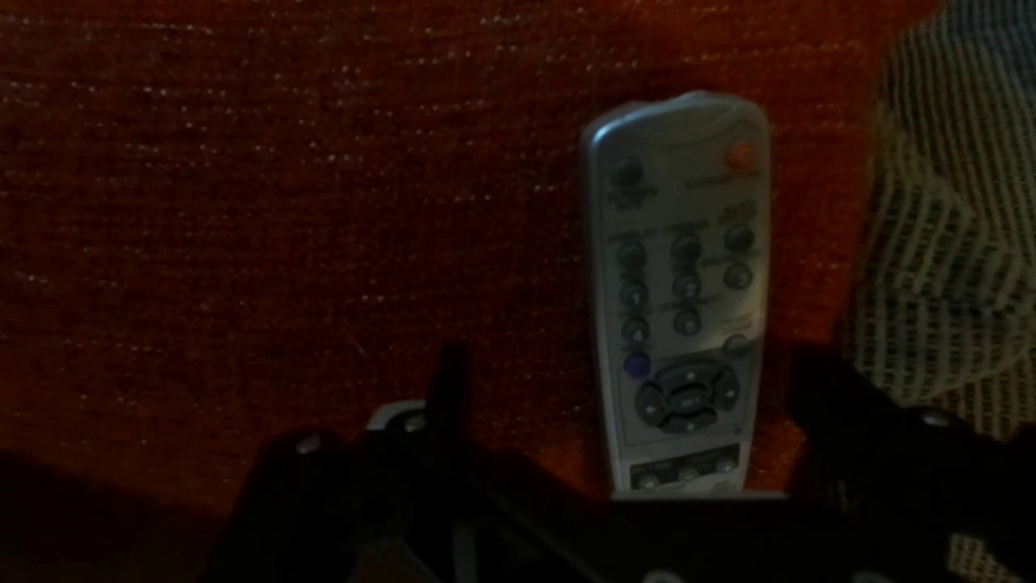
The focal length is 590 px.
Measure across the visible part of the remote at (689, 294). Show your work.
True size ≈ 4.6 cm
Endpoints: (592, 298), (765, 291)
Size in pixels = √((765 − 592)² + (298 − 291)²) = 173 px
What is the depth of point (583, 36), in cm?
16.7
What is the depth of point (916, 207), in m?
0.170
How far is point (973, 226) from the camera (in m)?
0.165
